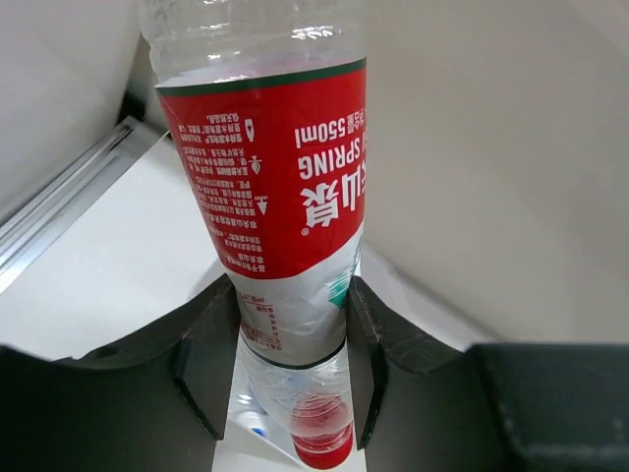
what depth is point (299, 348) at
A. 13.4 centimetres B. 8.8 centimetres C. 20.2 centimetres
A
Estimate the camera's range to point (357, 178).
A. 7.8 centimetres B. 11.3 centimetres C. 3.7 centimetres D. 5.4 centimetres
B
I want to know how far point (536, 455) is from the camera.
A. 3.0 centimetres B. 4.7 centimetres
A
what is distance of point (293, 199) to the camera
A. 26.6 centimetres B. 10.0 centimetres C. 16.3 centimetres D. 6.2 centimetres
B
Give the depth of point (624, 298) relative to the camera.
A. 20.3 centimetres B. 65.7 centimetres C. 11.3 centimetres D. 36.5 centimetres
B
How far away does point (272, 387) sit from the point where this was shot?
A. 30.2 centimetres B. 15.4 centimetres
B
